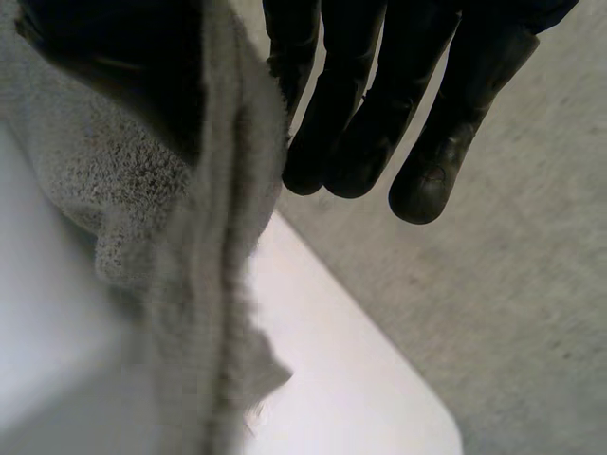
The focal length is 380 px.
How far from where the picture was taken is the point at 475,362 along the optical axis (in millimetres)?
620

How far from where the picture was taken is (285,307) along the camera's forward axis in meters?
0.501

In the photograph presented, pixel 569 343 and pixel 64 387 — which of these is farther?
pixel 569 343

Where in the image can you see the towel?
[189, 246]

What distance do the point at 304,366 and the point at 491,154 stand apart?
16.35 inches

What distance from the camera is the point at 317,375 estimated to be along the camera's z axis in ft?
1.461

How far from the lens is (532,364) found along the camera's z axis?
589 millimetres

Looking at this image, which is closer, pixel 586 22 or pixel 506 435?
pixel 586 22

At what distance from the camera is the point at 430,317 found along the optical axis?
2.085 ft

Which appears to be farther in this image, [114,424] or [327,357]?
[327,357]

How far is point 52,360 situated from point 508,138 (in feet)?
1.995

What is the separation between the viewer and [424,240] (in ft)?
2.032

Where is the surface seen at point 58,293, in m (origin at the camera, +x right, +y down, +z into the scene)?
(-0.186, 0.053, 0.286)

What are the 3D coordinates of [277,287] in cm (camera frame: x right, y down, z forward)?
(-3.2, 8.8, 52.3)

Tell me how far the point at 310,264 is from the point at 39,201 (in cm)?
42.3

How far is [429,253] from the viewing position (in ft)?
2.035

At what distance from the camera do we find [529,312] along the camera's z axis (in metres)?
0.579

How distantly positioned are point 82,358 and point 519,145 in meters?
0.599
